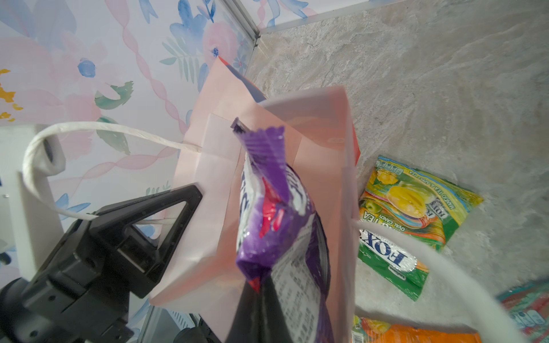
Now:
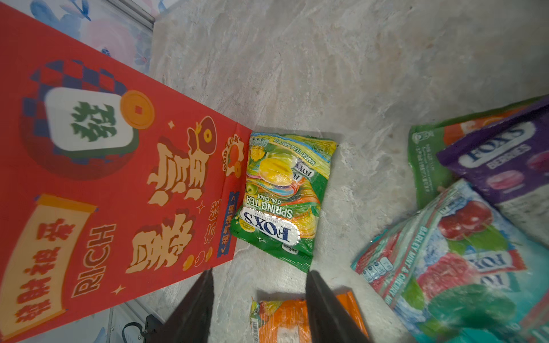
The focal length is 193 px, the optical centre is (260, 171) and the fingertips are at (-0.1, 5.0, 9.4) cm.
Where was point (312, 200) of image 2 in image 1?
[439, 239]
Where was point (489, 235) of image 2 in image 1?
out of view
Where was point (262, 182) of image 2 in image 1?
[388, 206]
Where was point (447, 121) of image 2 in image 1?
out of view
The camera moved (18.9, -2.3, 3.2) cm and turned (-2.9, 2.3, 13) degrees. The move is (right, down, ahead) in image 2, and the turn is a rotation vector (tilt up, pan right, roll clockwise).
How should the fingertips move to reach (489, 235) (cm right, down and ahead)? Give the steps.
In image 1: out of view, so can't triangulate
Depth by eye ≈ 14.5 cm
Right of the camera ≈ 17.3 cm
Down from the camera ≈ 4.5 cm
Offset = (right, down, depth) - fingertips = (17.3, 4.5, 14.5) - (-0.1, 5.0, 9.4) = (17.4, -0.5, 5.1) cm
Is that point where the fingertips would close? no
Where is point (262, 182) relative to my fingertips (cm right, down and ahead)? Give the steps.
In image 1: (388, 206)
Lens distortion: small
With the camera's turn undone = (388, 206) rotated by (2.9, -2.3, -13) degrees = (380, 167)
Parallax in x = 380 - 262 = 118 px
Pixels from centre = 380 - 260 = 120 px
Depth = (focal length * move right - pixels from centre * move ahead) / parallax = (193 * 18.9 - 120 * 3.2) / 118 = (3647.7 - 384) / 118 = 3263.7 / 118 = 27.7 cm
Right of the camera = (x - centre x) * depth / focal length = (262 - 260) * 27.7 / 193 = 0.3 cm
Down from the camera = (y - centre y) * depth / focal length = (182 - 171) * 27.7 / 193 = 1.6 cm
Offset = (right, down, depth) - fingertips = (0.3, 1.6, 27.7) - (-0.1, 5.0, 9.4) = (0.4, -3.4, 18.3) cm
Is that point where the fingertips would close? no
